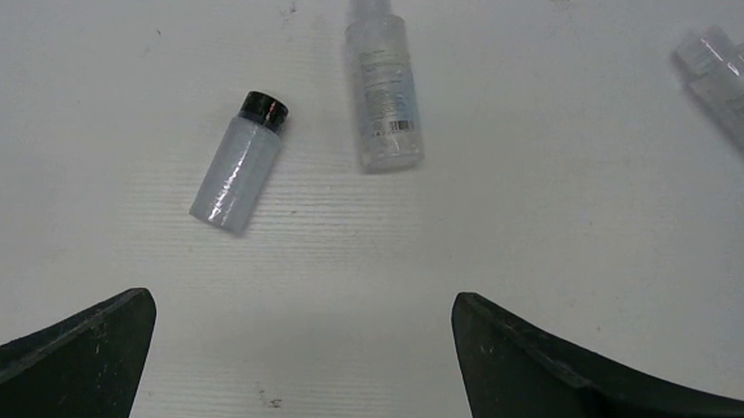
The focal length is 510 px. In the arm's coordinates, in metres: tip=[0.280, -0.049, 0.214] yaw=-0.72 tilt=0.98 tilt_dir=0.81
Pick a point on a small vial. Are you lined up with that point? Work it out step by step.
Small vial: pixel (239, 172)
Spot straight below the gripper: (293, 294)
Gap right in the image ≈ -0.036 m
Gap up in the image ≈ 0.076 m
Image right, in the arm's axes = (cos(yaw), sin(yaw)) = (cos(-0.72), sin(-0.72)) = (0.752, -0.659)
Image up, in the arm's axes = (-sin(yaw), cos(yaw)) = (0.659, 0.752)
Move = gap right × image right + gap up × image up = -0.036 × (0.752, -0.659) + 0.076 × (0.659, 0.752) = (0.023, 0.081) m
Target = tip + move = (0.280, -0.049) + (0.023, 0.081) = (0.303, 0.032) m
Length of the move = √(0.023² + 0.081²) = 0.084 m
Lined up (within 0.02 m)? 0.084 ≥ 0.02, so no
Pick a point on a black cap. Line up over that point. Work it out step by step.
Black cap: pixel (262, 107)
Spot straight below the gripper: (293, 294)
Gap right in the image ≈ -0.022 m
Gap up in the image ≈ 0.119 m
Image right, in the arm's axes = (cos(yaw), sin(yaw)) = (cos(-0.72), sin(-0.72)) = (0.752, -0.659)
Image up, in the arm's axes = (-sin(yaw), cos(yaw)) = (0.659, 0.752)
Move = gap right × image right + gap up × image up = -0.022 × (0.752, -0.659) + 0.119 × (0.659, 0.752) = (0.062, 0.104) m
Target = tip + move = (0.280, -0.049) + (0.062, 0.104) = (0.342, 0.055) m
Length of the move = √(0.062² + 0.104²) = 0.121 m
Lined up already (within 0.02 m)? 0.121 ≥ 0.02, so no
